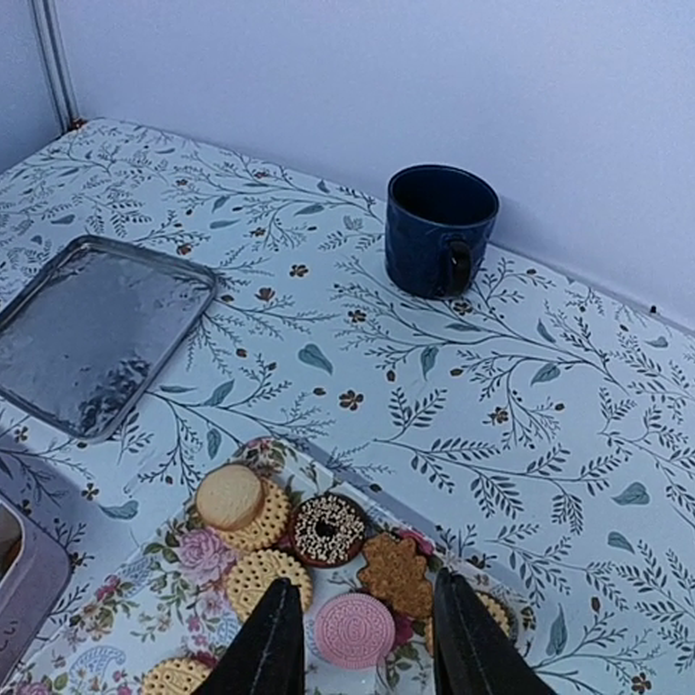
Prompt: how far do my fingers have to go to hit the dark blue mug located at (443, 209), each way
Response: right 7.3 cm, up 1.6 cm, forward 36.7 cm

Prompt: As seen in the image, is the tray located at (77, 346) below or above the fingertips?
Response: above

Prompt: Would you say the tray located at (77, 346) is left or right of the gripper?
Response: left

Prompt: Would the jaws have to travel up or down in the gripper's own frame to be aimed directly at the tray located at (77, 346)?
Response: down

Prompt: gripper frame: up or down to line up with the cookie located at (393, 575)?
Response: down

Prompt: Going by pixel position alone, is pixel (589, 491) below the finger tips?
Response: no

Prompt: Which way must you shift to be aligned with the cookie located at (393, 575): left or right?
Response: right

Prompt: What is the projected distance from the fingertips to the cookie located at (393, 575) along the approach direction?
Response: around 11.4 cm

